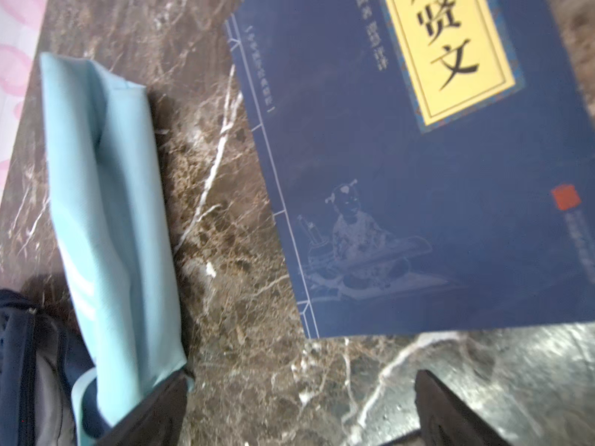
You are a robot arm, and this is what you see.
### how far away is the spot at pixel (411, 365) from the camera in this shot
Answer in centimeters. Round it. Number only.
12

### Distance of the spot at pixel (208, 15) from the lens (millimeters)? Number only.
173

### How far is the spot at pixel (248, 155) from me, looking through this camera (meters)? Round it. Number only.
0.16

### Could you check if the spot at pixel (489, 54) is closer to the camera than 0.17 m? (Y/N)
Y

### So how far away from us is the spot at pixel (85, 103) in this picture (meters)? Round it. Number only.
0.17

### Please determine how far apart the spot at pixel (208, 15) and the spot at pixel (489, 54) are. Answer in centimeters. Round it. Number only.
17

